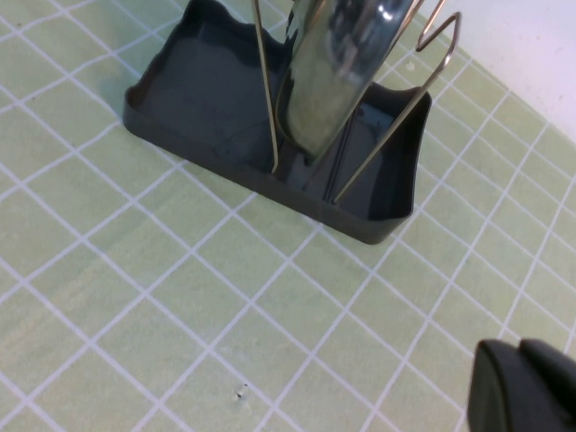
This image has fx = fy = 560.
The distance between the lens and pixel (232, 144) is 15.8 in.
Of the lid at (341, 60) and the rack at (219, 116), the lower depth value goes to the lid.
Weighing pixel (482, 413) against pixel (512, 20) for camera distance, the nearer is pixel (482, 413).
Between pixel (95, 314) and pixel (524, 195), the one that comes first in depth is pixel (95, 314).
Pixel (498, 216) is at a depth of 18.1 in.
Pixel (234, 85) is at a depth of 17.0 in.
